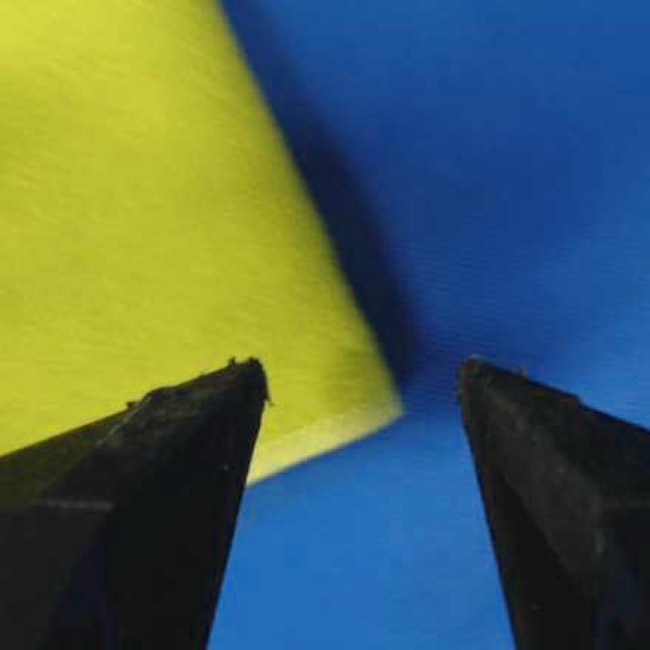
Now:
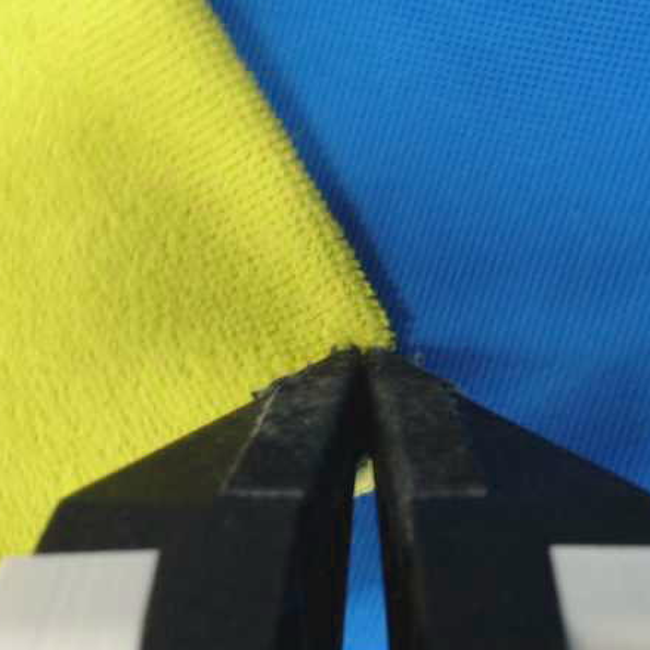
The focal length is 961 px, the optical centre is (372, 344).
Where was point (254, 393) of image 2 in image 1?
moved
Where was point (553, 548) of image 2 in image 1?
on the gripper
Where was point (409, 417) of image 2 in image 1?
on the gripper
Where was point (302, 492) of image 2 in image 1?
on the gripper
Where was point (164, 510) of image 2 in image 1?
on the gripper
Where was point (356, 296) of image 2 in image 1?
moved
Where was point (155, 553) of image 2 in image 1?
on the gripper
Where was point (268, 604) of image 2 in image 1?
on the gripper
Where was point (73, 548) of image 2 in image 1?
on the gripper
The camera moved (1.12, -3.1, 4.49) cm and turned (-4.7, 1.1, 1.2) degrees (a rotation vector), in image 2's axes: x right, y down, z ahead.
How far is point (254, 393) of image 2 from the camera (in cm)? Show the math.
In image 1: it moved, so can't triangulate
Estimated depth ≈ 15.4 cm
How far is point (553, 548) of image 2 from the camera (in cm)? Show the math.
In image 1: it moves with the camera, so can't triangulate
Estimated depth ≈ 8.0 cm
